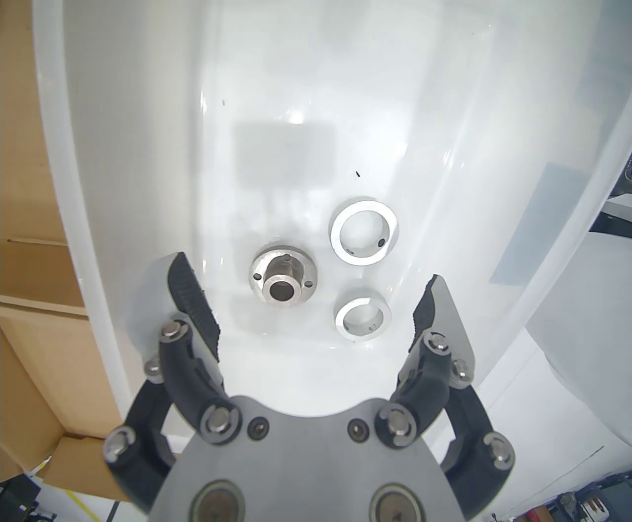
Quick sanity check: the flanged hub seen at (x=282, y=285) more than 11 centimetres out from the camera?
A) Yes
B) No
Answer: A
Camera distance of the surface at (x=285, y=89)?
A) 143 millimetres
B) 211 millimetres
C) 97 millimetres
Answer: A
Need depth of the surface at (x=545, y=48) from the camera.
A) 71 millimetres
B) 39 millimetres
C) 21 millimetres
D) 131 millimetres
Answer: D
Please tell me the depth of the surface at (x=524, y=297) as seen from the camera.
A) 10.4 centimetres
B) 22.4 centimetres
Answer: B
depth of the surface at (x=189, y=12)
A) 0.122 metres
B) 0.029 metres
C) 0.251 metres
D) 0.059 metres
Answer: A
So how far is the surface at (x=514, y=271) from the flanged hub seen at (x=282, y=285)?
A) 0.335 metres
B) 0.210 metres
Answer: B
